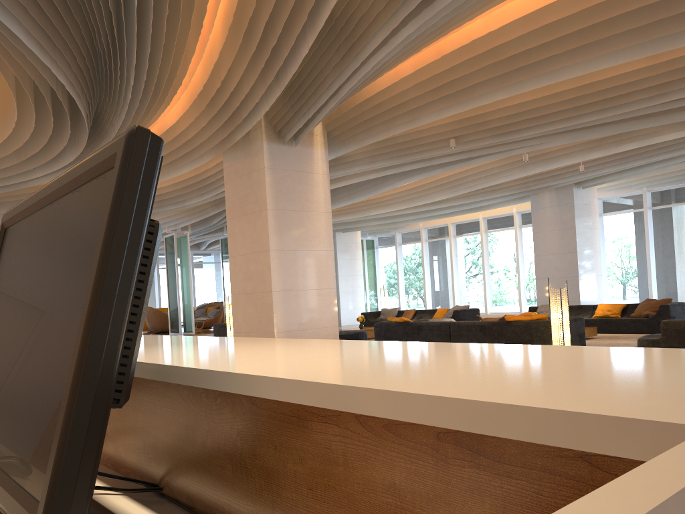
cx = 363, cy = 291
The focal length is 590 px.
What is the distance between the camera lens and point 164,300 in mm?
25642

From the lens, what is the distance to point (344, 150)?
998 centimetres

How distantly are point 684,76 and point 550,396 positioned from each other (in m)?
8.78

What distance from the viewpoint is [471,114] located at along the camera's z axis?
9.38 meters

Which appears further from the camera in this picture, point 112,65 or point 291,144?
point 291,144

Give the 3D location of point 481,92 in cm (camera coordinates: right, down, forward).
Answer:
(151, -253, 756)

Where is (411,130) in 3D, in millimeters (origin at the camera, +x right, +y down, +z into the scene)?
(819, -2734, 10113)

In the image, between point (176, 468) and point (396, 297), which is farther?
point (396, 297)

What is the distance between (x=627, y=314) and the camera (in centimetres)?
1245

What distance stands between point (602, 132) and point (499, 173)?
3696mm

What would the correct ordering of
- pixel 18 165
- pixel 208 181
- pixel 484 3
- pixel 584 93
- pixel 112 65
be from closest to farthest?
pixel 484 3
pixel 112 65
pixel 584 93
pixel 18 165
pixel 208 181

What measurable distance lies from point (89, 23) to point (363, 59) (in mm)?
2810

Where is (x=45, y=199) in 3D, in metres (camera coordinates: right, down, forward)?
(-0.38, -0.11, 0.71)

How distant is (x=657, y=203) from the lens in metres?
16.1

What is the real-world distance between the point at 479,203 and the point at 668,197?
4992 mm

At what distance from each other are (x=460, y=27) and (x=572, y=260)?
387 inches

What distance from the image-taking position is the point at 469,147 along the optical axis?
33.0ft

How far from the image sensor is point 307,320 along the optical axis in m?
9.36

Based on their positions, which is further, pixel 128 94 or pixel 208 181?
pixel 208 181

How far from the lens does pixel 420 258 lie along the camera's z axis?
22.7 m

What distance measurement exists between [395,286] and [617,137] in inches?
536

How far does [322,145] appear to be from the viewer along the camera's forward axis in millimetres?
9720

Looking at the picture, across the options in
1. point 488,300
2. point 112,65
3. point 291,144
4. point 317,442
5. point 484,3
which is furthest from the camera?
point 488,300
